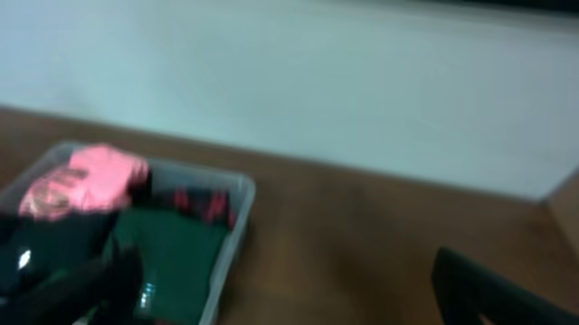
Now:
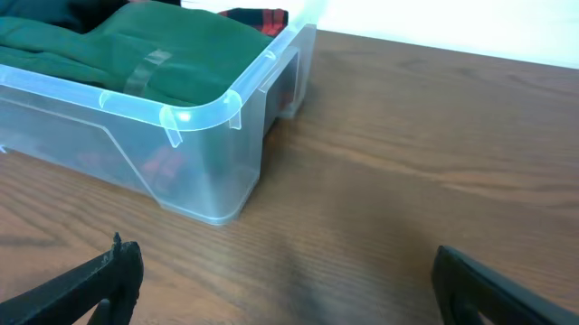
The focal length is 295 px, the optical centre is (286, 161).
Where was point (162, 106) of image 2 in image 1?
out of view
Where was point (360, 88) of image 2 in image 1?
[284, 219]
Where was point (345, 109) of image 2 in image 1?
[273, 244]
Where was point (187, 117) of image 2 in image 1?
out of view
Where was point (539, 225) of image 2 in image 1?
out of view
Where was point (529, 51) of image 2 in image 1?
[400, 169]
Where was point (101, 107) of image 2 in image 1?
out of view
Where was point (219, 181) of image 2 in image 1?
out of view
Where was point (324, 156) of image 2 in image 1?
[259, 293]
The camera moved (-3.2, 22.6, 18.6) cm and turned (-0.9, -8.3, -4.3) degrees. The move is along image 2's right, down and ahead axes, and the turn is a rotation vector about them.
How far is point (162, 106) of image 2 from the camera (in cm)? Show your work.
Match in image 1: out of view, so can't triangulate
Depth by eye ≈ 16.2 cm
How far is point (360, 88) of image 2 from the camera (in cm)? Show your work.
Match in image 1: (284, 219)
Lens distortion: small
With the camera's turn undone = (284, 219) rotated by (0.9, 8.3, 4.3) degrees = (323, 216)
Disparity in y = 216 − 88 = 128 px
Pixels from centre = 216 − 161 = 55 px
Depth = (focal length × move down − pixels from centre × move ahead) ÷ disparity = (295 × 22.6 − 55 × 18.6) ÷ 128 = (6667 − 1023) ÷ 128 = 5644 ÷ 128 = 44.1 cm
